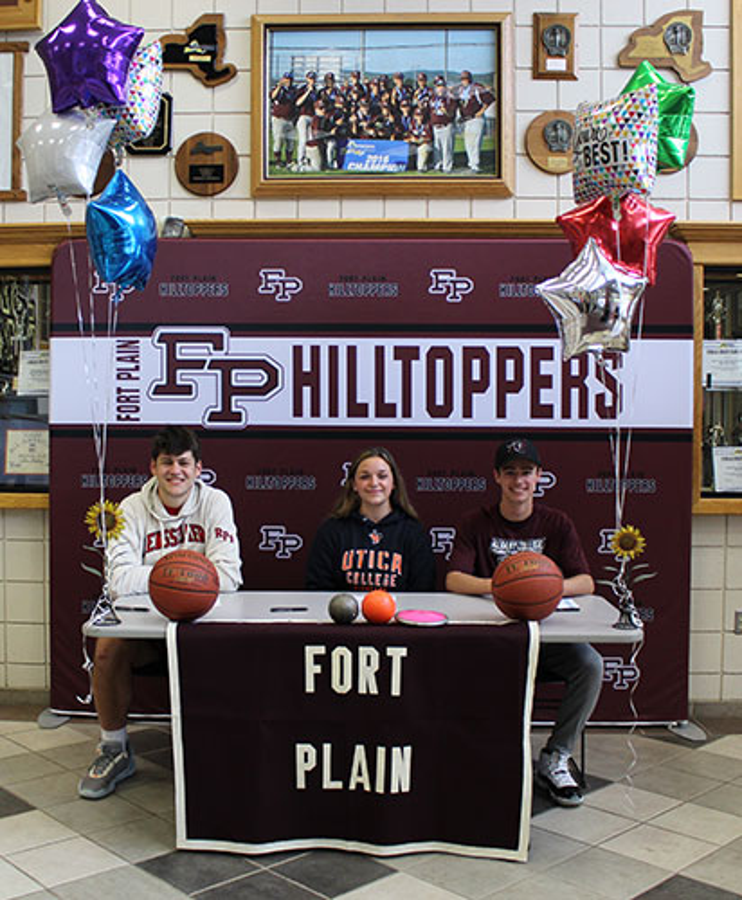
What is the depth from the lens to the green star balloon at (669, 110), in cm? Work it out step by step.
Edges: (640, 63), (687, 163)
Real span across the line of sight ≈ 36.3 cm
Span in pixels = √((687 − 640)² + (163 − 63)²) = 110 px
Focal length ≈ 980 px
Depth = focal length × real span / span in pixels = 980 × 36.3 / 110 = 323.4 cm
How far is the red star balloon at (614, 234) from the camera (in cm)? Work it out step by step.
Edges: (556, 219), (657, 257)
Real span across the line of sight ≈ 35.1 cm
Span in pixels = √((657 − 556)² + (257 − 219)²) = 108 px
Depth = focal length × real span / span in pixels = 980 × 35.1 / 108 = 318.5 cm
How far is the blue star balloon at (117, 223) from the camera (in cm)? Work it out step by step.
Edges: (117, 168), (139, 291)
Real span across the line of sight ≈ 39.9 cm
Span in pixels = √((139 − 117)² + (291 − 168)²) = 125 px
Depth = focal length × real span / span in pixels = 980 × 39.9 / 125 = 312.8 cm
